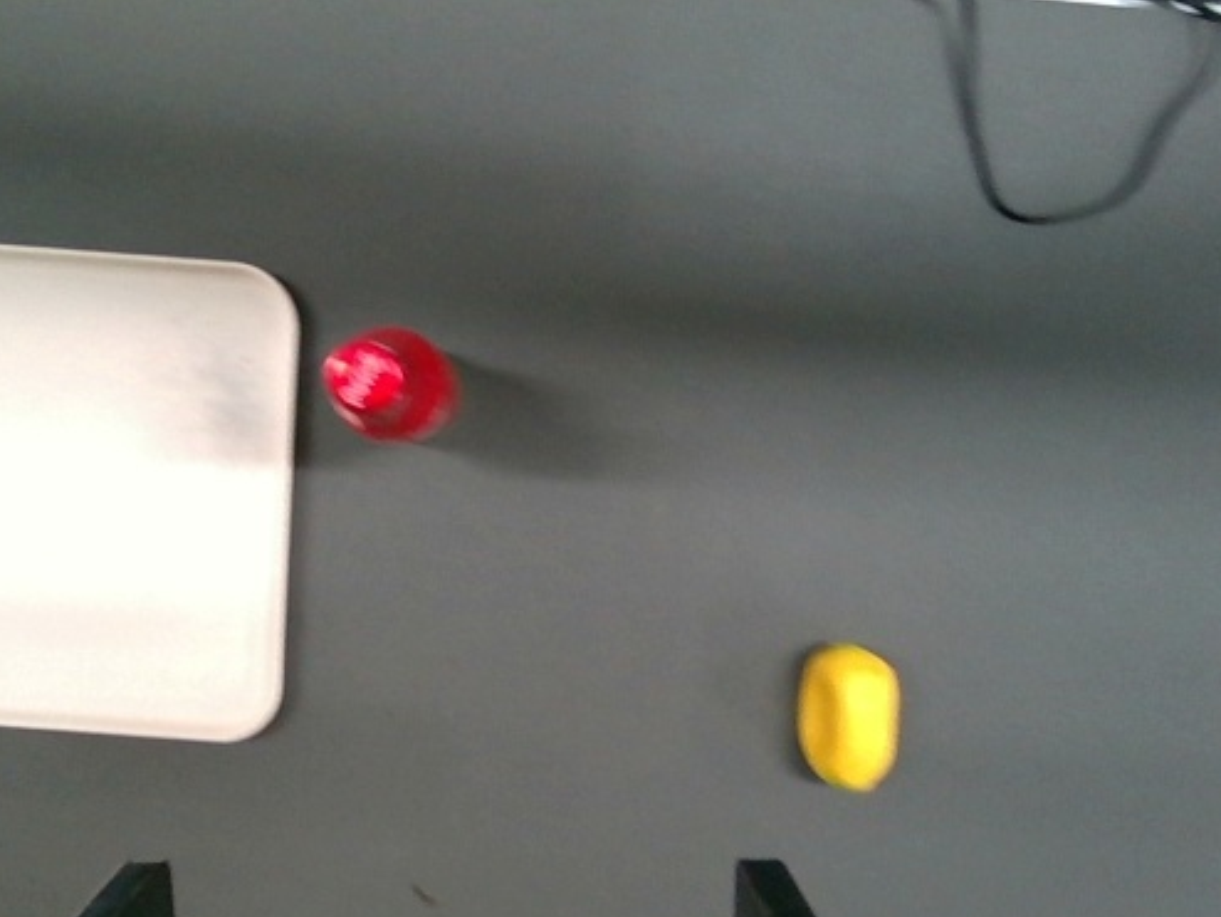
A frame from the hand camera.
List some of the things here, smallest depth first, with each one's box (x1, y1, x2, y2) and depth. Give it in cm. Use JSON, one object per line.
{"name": "red bottle", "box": [324, 326, 460, 442], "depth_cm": 35.5}
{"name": "yellow plastic object", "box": [796, 645, 900, 791], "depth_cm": 51.3}

